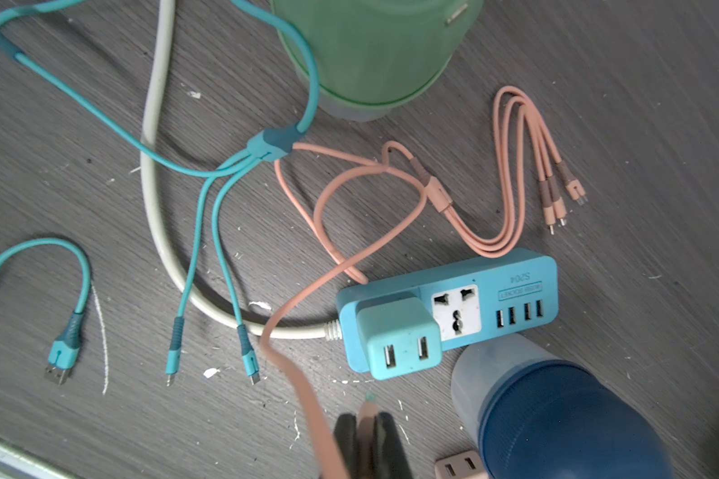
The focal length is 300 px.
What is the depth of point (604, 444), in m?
0.143
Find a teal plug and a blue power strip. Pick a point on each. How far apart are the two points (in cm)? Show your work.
Teal plug: pixel (67, 345), depth: about 19.3 cm
Blue power strip: pixel (485, 298), depth: about 20.6 cm
Gap in the image plane: about 27.4 cm
Depth gap = 20.6 - 19.3 = 1.3 cm
Straight-line distance = sqrt(gap in the image plane^2 + depth gap^2) = sqrt(27.4^2 + 1.3^2) = 27.4 cm
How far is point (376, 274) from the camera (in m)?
0.223
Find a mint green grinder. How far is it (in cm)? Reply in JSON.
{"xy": [383, 46], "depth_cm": 10.9}
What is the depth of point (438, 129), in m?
0.213
